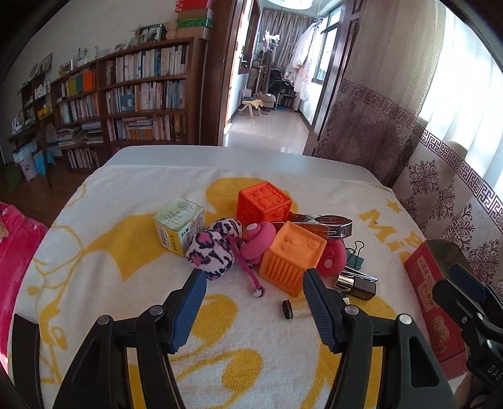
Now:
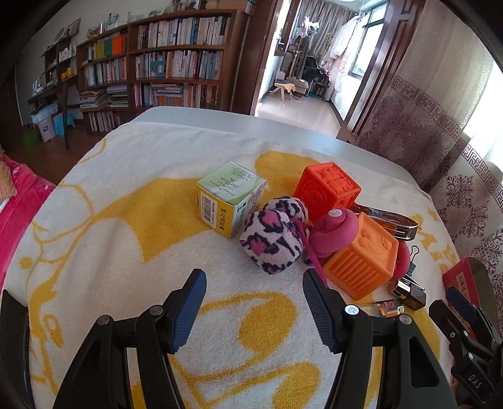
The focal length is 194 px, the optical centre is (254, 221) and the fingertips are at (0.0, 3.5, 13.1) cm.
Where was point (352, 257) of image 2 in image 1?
[276, 260]
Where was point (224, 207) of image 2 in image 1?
[172, 234]
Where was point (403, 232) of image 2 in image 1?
[335, 231]
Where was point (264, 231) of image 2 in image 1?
[199, 248]
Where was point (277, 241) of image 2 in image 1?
[209, 254]
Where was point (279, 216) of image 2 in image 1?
[212, 235]
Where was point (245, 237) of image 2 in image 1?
[188, 254]
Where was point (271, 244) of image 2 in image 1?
[205, 257]
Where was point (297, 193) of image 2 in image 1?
[238, 213]
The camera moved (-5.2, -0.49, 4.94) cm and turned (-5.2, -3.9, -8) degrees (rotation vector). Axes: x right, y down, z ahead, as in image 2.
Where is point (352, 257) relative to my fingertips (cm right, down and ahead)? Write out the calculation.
Same point in image 1: (276, 260)
Lens distortion: too large to triangulate
Depth ≈ 14.6 cm
Right of the camera ≈ 8.3 cm
Down from the camera ≈ 3.0 cm
Offset = (right, down, depth) - fingertips = (8.3, 3.0, 14.6) - (0.0, 3.5, 13.1) = (8.3, -0.5, 1.5) cm
Is that point where the fingertips would close? no
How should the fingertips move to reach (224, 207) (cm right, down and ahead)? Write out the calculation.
Same point in image 1: (172, 234)
Lens distortion: too large to triangulate
Depth ≈ 15.7 cm
Right of the camera = (x - centre x) * depth / focal length = (224 - 254) * 15.7 / 194 = -2.4 cm
Down from the camera = (y - centre y) * depth / focal length = (207 - 221) * 15.7 / 194 = -1.1 cm
Offset = (right, down, depth) - fingertips = (-2.4, -1.1, 15.7) - (0.0, 3.5, 13.1) = (-2.4, -4.6, 2.6) cm
Is that point where the fingertips would close? no
